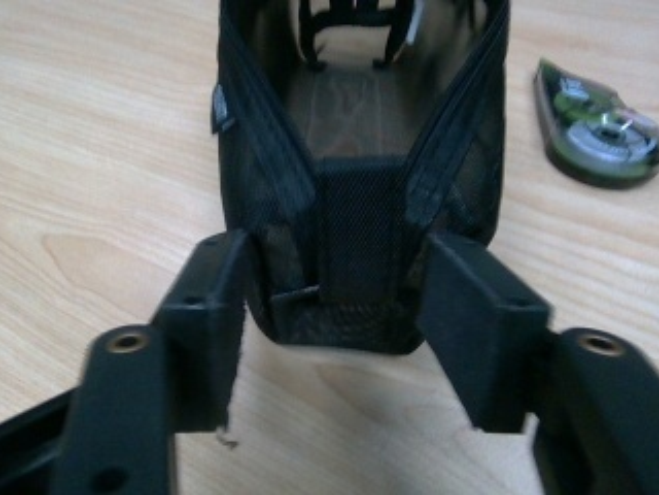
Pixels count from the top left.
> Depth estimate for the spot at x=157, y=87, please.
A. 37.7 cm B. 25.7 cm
B. 25.7 cm
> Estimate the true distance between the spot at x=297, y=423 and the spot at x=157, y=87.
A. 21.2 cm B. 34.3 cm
A. 21.2 cm
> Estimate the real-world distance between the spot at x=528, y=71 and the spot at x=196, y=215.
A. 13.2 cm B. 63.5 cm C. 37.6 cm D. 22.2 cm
D. 22.2 cm
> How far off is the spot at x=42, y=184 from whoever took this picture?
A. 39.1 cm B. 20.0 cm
B. 20.0 cm
